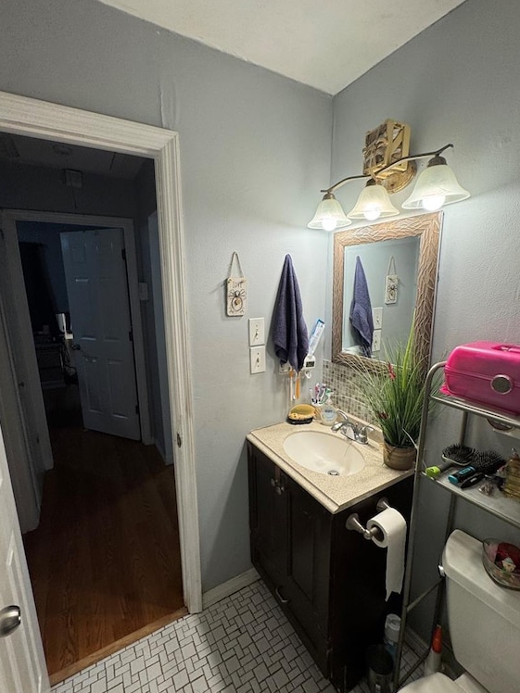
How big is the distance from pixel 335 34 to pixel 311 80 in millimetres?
267

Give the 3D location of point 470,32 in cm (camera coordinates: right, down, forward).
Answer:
(67, -100, 101)

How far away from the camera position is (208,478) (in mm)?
1545

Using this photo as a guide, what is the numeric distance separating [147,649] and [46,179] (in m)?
3.13

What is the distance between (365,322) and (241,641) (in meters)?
1.58

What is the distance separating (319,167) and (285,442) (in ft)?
4.45

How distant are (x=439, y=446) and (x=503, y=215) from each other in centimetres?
83

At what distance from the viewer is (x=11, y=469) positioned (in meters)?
2.02

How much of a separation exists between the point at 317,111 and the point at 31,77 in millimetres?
1136

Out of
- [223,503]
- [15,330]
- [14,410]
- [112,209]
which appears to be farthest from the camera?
[112,209]

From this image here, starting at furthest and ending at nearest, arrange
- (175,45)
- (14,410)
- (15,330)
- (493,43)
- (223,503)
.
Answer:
(15,330) → (14,410) → (223,503) → (175,45) → (493,43)

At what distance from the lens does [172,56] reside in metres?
1.21

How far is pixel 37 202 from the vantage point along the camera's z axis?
2.58m

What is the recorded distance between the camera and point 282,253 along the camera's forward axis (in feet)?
5.10

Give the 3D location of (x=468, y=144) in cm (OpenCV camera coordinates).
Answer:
(69, -67, 105)

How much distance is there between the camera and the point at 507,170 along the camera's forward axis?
3.14ft

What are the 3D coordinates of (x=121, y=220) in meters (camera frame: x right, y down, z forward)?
(-1.22, -1.12, 2.92)

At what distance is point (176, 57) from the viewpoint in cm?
121

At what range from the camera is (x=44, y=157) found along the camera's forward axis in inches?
93.8

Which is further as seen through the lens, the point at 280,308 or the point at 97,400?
the point at 97,400

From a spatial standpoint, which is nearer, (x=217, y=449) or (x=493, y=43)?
(x=493, y=43)

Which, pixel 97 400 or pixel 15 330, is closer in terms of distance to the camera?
pixel 15 330

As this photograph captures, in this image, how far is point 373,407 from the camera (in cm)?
132
